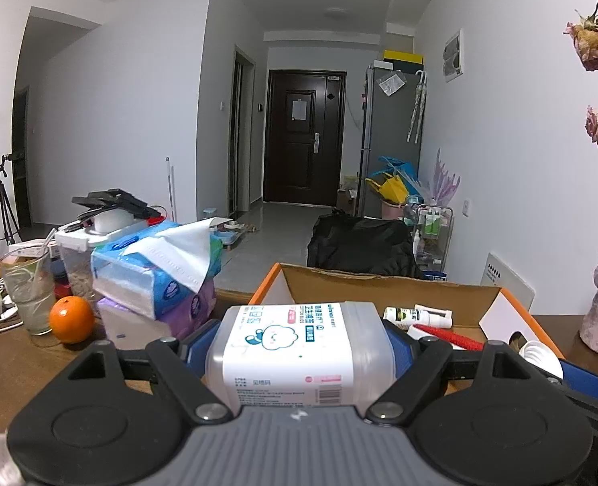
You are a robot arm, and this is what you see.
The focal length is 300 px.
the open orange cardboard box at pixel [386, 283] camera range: 38.6 cm
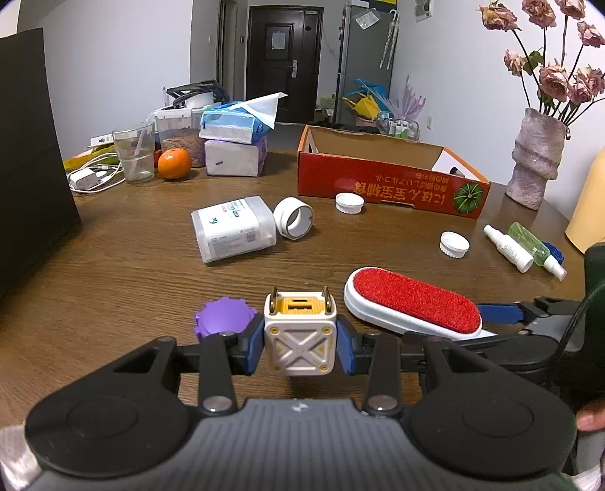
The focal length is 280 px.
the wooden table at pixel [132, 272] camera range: 27.3 cm
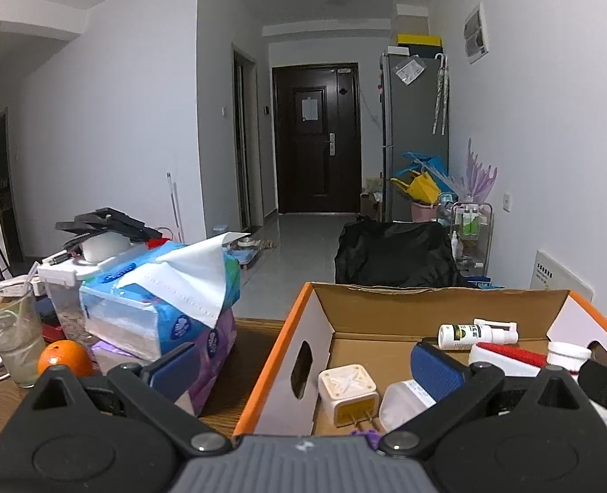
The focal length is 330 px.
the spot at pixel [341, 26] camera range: 365.0 cm
